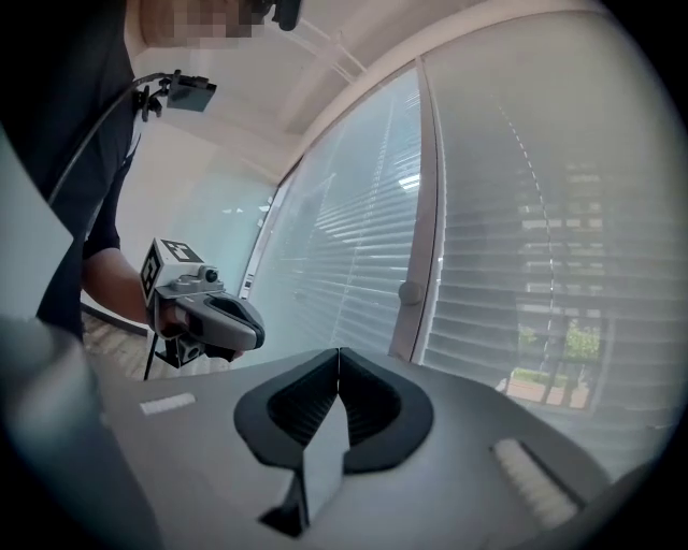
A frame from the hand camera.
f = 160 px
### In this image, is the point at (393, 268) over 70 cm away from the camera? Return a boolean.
False

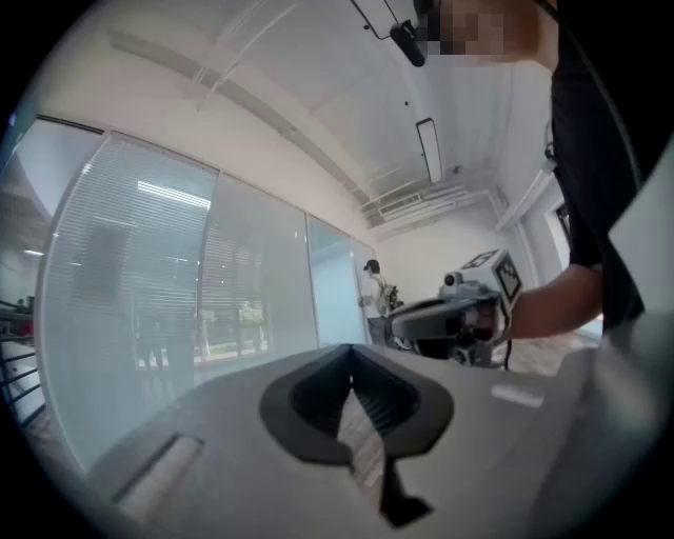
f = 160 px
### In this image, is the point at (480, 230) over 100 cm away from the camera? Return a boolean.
True

